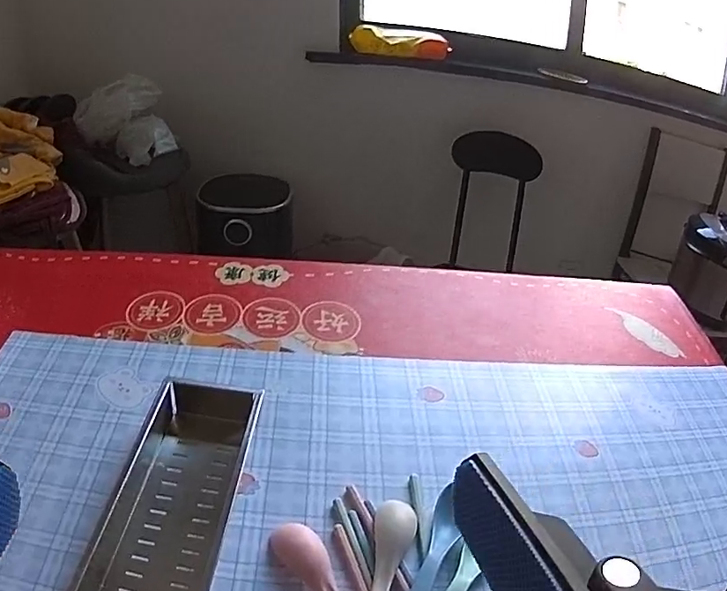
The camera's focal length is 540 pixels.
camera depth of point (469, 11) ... 1.37 m
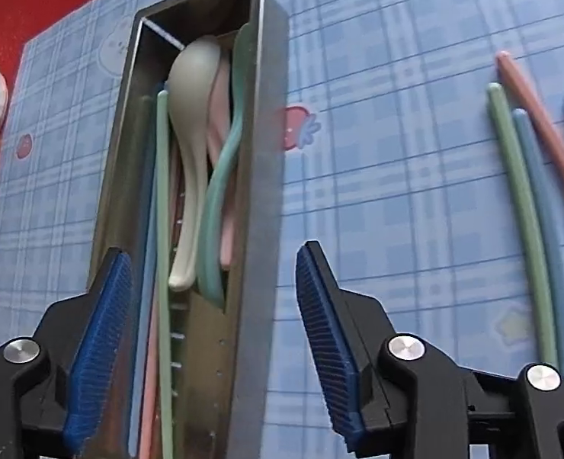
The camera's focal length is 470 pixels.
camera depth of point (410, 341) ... 0.08 m
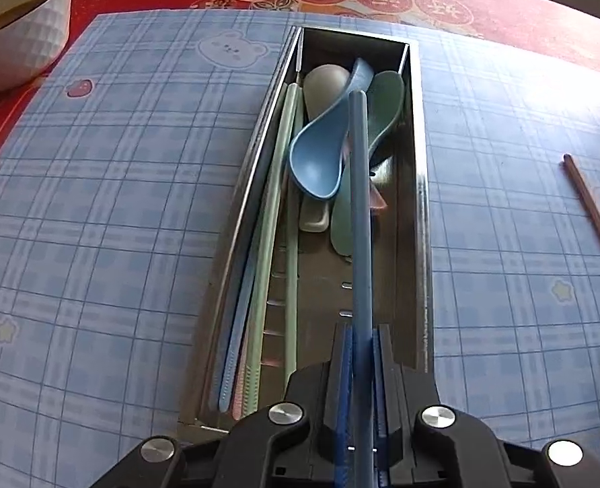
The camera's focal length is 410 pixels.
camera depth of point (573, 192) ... 0.26 m
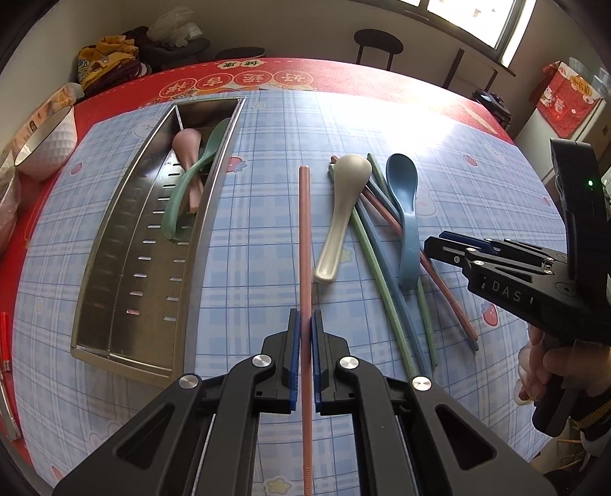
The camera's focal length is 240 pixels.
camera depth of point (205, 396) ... 0.06 m
